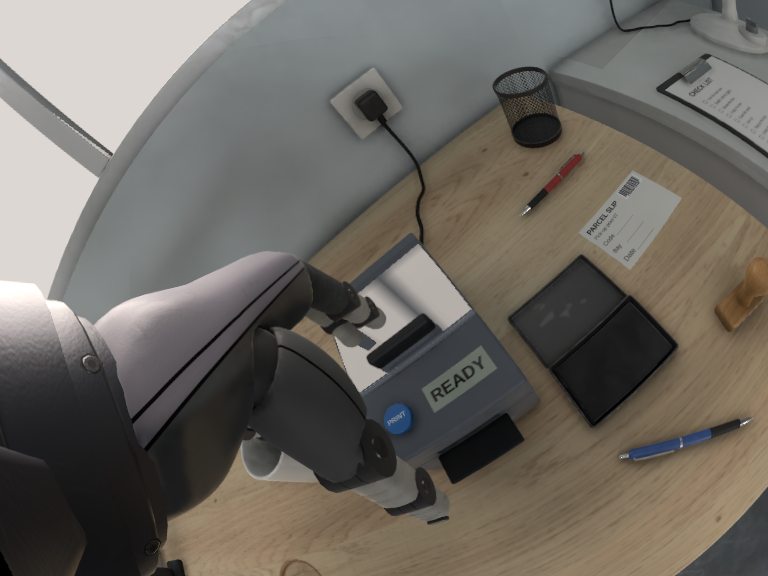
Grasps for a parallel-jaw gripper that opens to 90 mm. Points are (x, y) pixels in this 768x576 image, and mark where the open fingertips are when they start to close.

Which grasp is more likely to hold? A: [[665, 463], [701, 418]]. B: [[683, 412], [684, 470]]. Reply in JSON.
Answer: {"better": "B", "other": "slips"}

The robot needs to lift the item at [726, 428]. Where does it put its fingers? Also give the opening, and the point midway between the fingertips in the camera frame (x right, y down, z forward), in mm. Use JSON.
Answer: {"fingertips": [[686, 407], [687, 472]], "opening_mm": 58, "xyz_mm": [258, 129, 165]}

